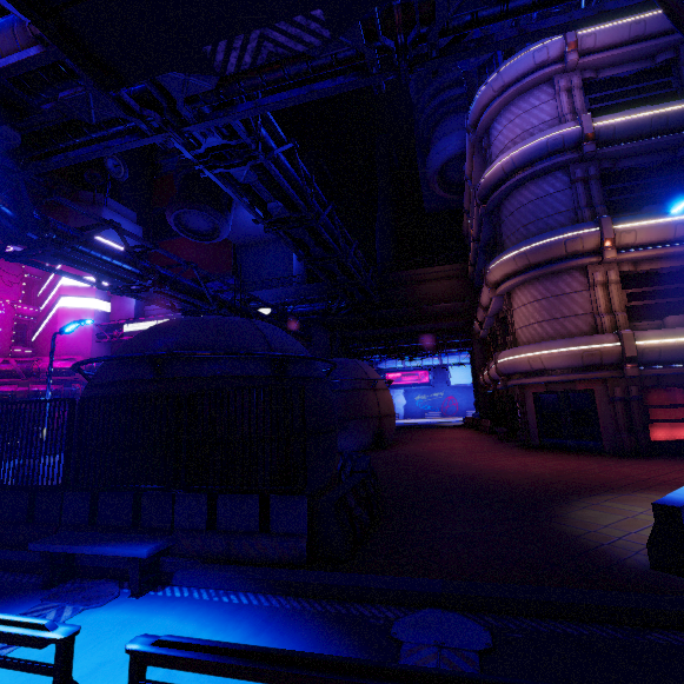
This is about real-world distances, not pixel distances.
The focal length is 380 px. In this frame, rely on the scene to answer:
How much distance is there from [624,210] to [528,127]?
596 cm

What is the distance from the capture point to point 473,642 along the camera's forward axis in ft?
13.0

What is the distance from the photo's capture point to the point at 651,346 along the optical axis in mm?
13734

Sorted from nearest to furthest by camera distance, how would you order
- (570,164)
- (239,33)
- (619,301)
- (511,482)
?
(239,33)
(511,482)
(619,301)
(570,164)

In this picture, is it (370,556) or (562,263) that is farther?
(562,263)

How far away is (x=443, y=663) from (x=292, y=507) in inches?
122

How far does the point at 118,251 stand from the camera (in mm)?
16400

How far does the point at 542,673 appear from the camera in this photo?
138 inches

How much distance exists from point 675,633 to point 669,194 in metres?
17.9

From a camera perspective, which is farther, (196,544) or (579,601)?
(196,544)

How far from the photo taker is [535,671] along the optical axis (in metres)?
3.54

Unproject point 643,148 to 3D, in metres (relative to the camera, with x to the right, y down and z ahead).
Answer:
(12.65, -8.12, 15.28)

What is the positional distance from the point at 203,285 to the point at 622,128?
2132cm

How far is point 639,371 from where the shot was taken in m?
14.0

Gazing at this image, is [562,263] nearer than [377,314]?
Yes

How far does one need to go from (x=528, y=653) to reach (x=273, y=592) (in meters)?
3.20

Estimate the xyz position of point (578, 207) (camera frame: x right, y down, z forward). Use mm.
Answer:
(10295, -5854, 15971)

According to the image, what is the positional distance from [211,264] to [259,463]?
151 ft

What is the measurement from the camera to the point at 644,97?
633 inches

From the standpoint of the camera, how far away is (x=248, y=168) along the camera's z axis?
13290 mm

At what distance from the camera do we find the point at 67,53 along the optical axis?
3.88 meters

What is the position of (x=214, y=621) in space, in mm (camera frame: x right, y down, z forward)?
(-1546, 3396, 4734)

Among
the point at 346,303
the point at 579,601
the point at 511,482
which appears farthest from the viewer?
the point at 346,303
